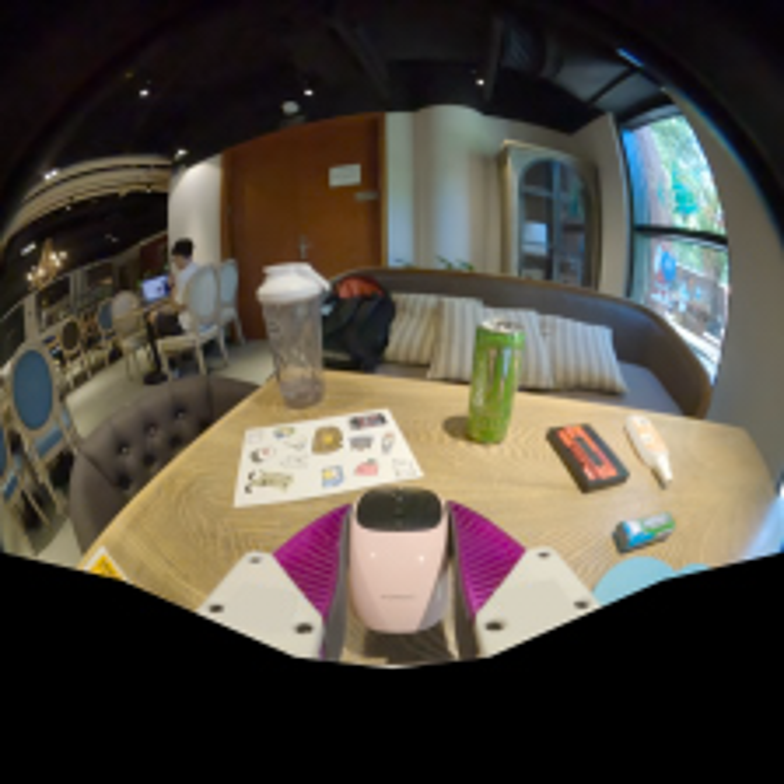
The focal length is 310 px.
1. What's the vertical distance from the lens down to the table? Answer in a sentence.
The camera is at 24.3 cm.
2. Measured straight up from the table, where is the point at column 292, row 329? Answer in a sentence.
It's 12.8 cm up.
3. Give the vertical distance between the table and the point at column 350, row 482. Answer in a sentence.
Its height is 0.0 cm.
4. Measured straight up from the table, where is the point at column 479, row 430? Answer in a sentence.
It's 1.9 cm up.
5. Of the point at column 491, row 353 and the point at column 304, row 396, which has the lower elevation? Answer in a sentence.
It's the point at column 304, row 396.
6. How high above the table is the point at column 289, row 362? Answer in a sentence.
It's 7.5 cm up.
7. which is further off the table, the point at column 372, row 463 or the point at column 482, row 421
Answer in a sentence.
The point at column 482, row 421 is higher.
